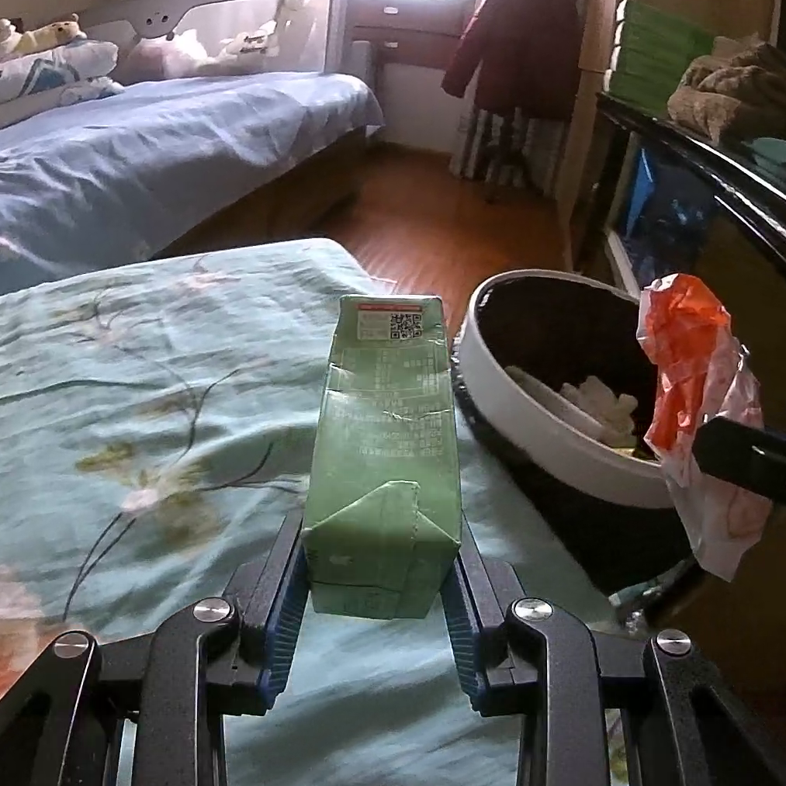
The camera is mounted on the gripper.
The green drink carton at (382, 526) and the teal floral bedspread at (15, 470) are twenty-three centimetres apart.
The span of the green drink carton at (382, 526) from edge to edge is three centimetres.
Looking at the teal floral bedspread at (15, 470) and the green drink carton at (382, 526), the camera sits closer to the green drink carton.
